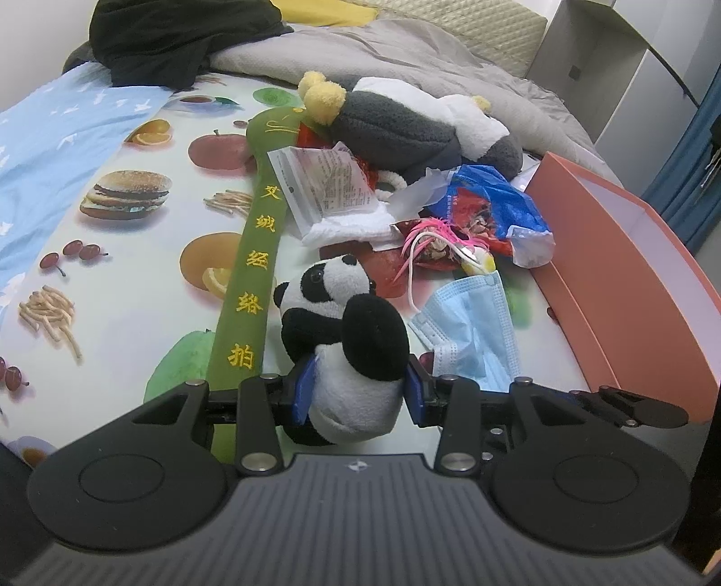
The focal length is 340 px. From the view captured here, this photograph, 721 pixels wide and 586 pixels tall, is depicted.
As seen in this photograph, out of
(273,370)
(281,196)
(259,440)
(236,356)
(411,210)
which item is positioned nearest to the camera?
(259,440)

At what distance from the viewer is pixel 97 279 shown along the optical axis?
0.20 metres

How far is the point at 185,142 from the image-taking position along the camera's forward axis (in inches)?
13.62

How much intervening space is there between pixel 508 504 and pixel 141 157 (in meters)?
0.42

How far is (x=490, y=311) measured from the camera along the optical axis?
247mm

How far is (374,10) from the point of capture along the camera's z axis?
1352 mm

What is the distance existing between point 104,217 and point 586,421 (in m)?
0.35

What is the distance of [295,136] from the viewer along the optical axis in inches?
12.34

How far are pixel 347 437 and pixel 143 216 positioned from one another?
0.26m

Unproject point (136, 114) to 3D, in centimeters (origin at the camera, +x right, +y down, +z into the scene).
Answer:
(-32.9, -24.9, 36.9)

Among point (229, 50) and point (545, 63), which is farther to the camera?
point (545, 63)

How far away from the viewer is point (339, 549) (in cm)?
3.9

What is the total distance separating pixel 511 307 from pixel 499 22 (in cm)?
196.4

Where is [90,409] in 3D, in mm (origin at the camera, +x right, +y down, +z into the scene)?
(-164, 77, 145)

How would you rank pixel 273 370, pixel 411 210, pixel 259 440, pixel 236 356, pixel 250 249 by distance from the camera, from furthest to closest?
pixel 411 210, pixel 250 249, pixel 273 370, pixel 236 356, pixel 259 440

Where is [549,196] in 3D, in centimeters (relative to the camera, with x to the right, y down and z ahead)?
(21.9, -10.0, 33.6)

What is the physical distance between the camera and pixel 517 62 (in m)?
1.54

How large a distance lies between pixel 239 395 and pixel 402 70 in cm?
65.6

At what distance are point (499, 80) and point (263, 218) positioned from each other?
1019 mm

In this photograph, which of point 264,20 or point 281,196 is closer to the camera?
point 281,196

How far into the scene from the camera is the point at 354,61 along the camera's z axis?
562 mm

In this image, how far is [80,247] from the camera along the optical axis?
0.689 ft

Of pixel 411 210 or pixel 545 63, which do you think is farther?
pixel 545 63
